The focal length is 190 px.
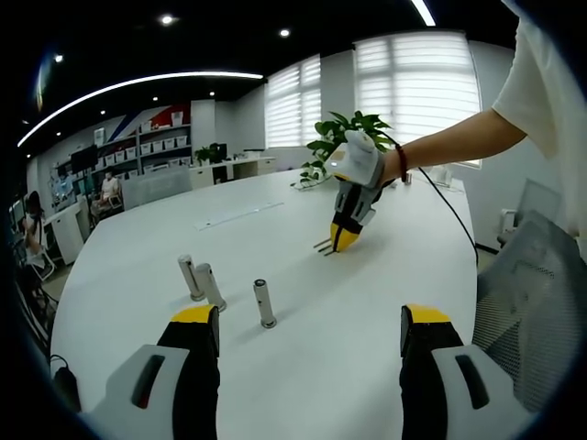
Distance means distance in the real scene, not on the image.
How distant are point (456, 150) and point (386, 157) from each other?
0.400 feet

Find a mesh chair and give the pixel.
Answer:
(541, 293)

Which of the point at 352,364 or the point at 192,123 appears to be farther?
the point at 192,123

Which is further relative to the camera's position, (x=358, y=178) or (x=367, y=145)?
(x=358, y=178)

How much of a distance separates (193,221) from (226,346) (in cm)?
44.1

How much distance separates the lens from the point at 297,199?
673 millimetres

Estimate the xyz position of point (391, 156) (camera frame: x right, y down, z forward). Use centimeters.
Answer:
(13.8, -11.0, 28.3)

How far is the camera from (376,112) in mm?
2172

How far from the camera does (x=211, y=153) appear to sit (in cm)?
295.1

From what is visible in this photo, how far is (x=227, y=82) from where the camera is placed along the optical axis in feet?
12.387

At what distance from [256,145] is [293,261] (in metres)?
4.675

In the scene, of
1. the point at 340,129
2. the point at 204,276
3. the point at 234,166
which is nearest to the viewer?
the point at 204,276

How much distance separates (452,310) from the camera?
0.614 feet

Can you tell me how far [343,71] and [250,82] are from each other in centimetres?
281.3

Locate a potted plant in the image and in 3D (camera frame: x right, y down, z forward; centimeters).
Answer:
[369, 122], at (28.0, -45.4, 75.3)

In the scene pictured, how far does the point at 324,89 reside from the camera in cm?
258.0

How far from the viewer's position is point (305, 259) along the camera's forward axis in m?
0.326

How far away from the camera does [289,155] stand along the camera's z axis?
3605 mm

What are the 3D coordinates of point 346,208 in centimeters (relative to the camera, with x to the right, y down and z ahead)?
(6.8, -2.6, 33.0)
